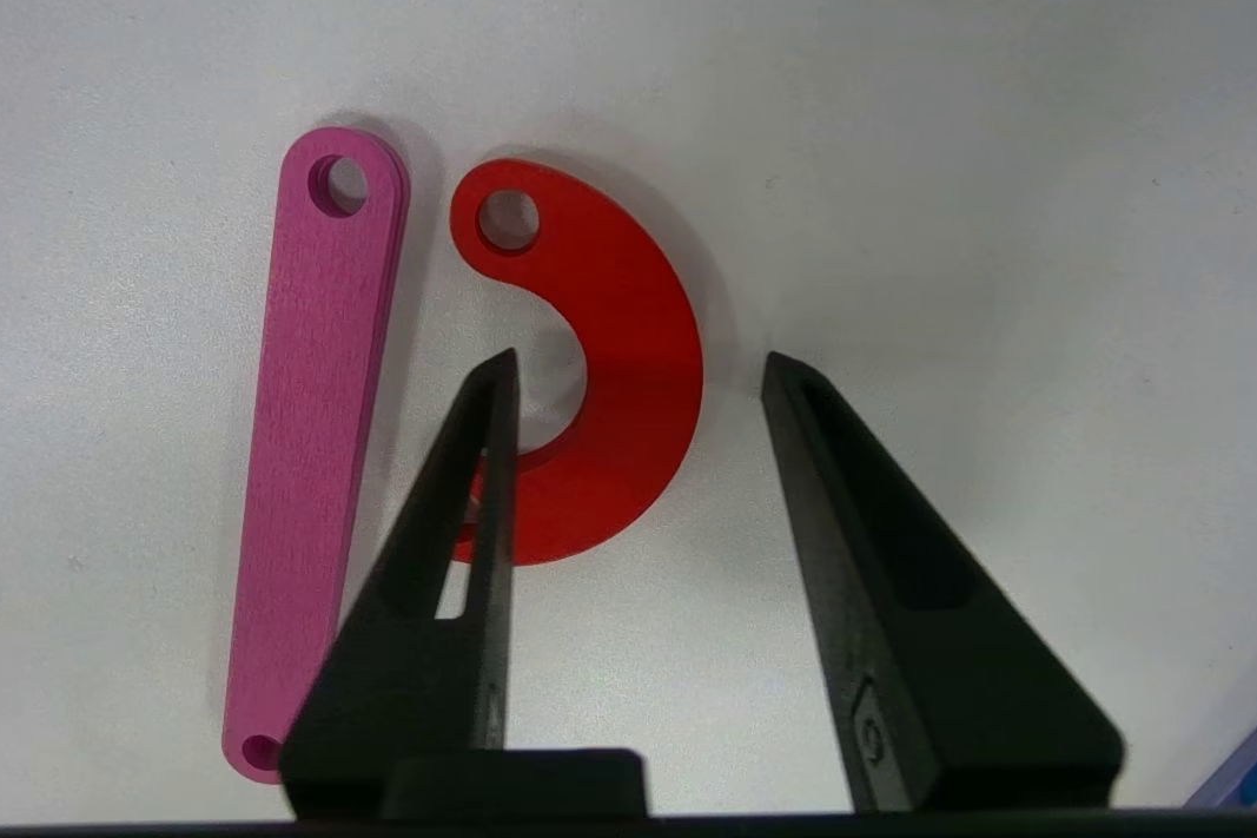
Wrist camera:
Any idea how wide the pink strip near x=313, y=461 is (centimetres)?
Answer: 2.0 centimetres
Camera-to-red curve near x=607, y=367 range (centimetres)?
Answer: 12.3 centimetres
